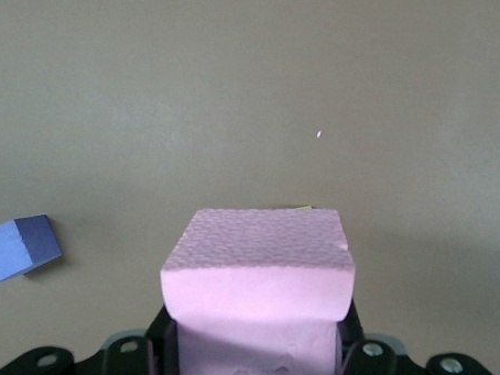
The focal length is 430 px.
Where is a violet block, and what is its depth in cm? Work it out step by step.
Pixel: (14, 246)
Edges: (5, 222), (27, 272)
Size in pixels = sqrt((27 - 5)^2 + (272 - 222)^2) = 55 px
True size ≈ 6.4 cm
Distance = focal length * true size / size in pixels = 430 * 6.4 / 55 = 50.0 cm
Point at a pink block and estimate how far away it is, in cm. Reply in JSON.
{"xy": [258, 269], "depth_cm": 13.0}
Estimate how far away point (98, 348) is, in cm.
54.2
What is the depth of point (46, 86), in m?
0.556
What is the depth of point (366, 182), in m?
0.537
